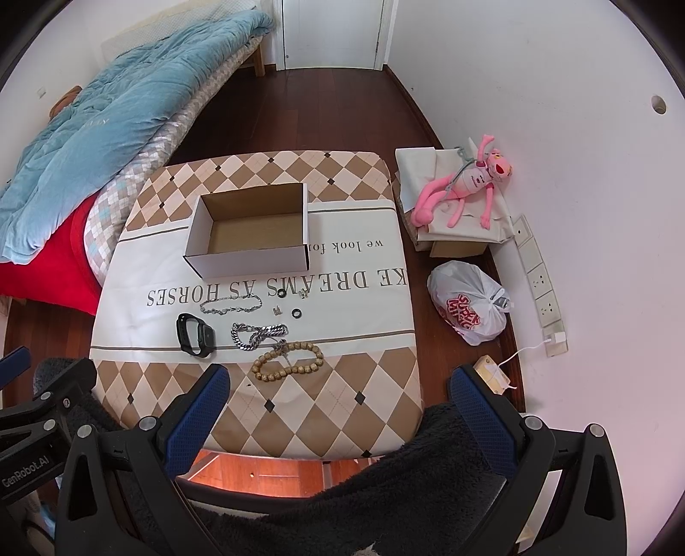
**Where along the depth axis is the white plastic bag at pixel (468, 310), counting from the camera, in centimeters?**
About 68.1 centimeters from the camera.

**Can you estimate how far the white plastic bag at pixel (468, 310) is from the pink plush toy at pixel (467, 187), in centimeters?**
It's about 43.0 centimeters.

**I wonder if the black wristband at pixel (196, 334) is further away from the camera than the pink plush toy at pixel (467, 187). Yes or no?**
No.

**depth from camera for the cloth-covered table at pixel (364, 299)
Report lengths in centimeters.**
The depth is 39.1 centimeters.

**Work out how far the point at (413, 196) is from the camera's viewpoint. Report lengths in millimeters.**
The depth is 834 millimeters.

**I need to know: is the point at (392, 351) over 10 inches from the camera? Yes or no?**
Yes.

